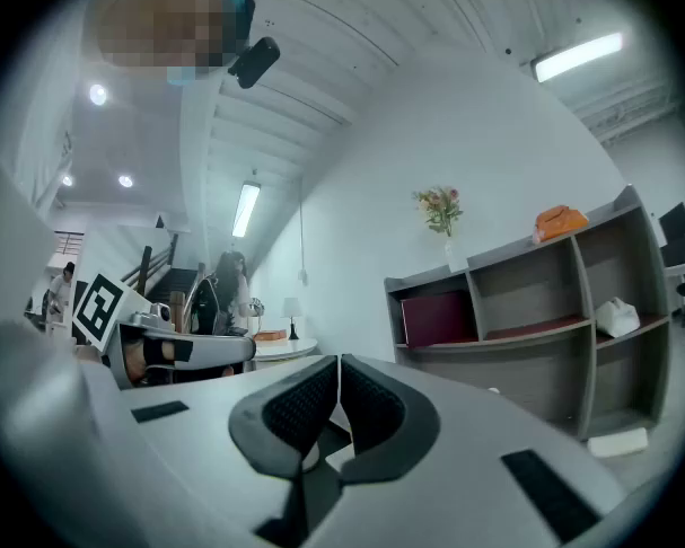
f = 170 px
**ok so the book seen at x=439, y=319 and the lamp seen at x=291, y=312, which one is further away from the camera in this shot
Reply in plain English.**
The lamp is farther.

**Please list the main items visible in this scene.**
Shelf, flowers, table lamp, ceiling lights, staircase, people, gripper.

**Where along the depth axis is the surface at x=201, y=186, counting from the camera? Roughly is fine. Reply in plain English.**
1.9m from the camera.

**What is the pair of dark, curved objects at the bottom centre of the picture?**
They are the fingers of the gripper.

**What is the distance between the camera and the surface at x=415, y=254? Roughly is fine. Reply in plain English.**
Somewhere near 0.7m.

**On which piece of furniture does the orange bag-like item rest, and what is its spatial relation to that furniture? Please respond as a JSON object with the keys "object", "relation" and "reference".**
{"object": "orange bag-like item", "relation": "on", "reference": "grey shelving unit"}

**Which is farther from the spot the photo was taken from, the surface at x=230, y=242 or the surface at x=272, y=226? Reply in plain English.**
That would be the surface at x=230, y=242.

